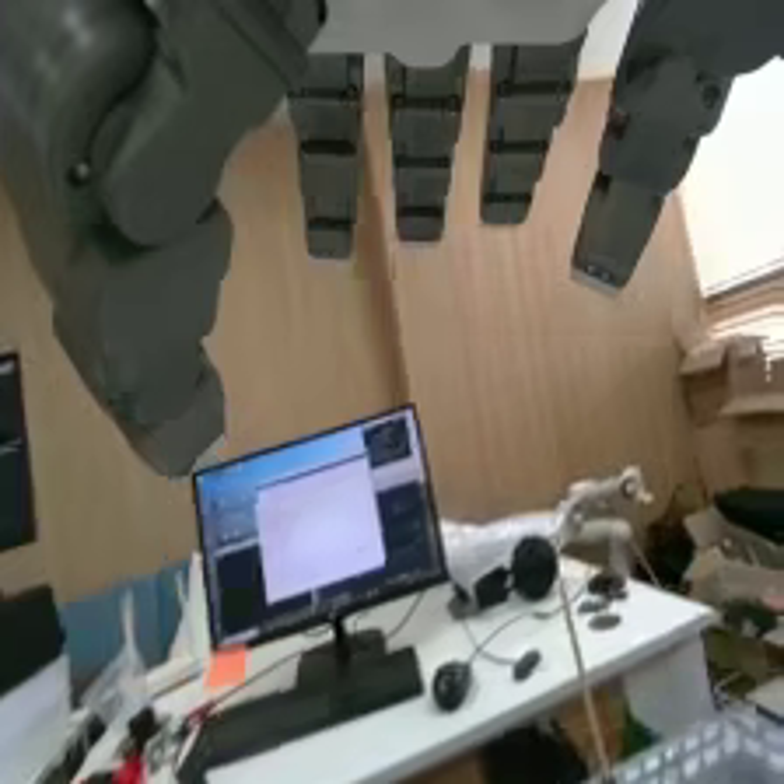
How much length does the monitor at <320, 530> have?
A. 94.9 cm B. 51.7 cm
B
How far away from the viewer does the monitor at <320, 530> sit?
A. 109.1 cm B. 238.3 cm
A
